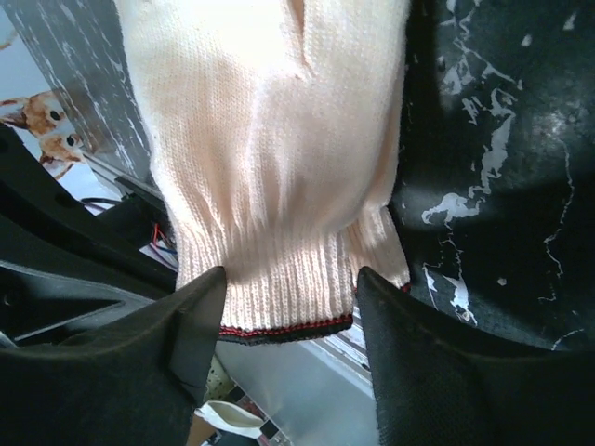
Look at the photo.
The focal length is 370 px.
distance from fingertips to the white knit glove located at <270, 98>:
2.7 inches
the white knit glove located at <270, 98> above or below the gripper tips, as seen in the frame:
above
